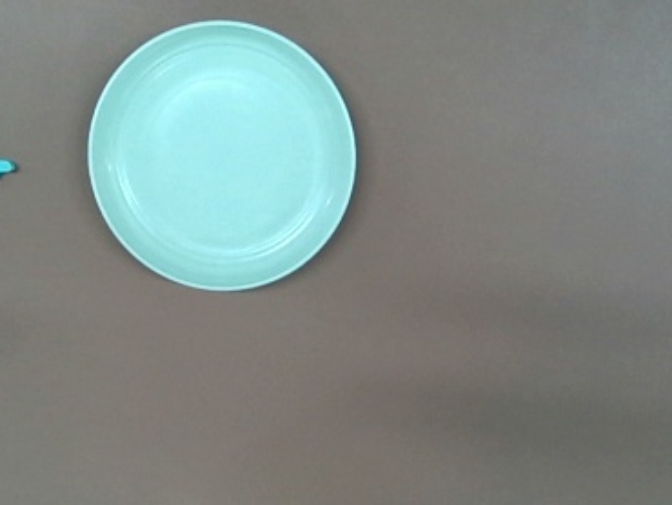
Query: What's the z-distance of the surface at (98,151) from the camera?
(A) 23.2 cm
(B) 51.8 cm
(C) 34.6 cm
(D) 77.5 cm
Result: (B)
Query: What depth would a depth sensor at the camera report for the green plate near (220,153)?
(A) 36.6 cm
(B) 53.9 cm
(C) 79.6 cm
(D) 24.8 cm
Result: (B)
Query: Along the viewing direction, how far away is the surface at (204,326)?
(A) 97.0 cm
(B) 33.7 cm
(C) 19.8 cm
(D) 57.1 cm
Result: (D)
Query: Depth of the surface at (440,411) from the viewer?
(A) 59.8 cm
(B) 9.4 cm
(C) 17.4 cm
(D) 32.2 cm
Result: (A)
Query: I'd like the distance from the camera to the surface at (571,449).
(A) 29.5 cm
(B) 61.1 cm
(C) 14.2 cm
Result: (B)
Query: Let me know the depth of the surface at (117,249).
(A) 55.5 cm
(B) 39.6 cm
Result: (A)
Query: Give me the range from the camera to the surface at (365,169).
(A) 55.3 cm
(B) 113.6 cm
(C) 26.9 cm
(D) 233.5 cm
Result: (A)
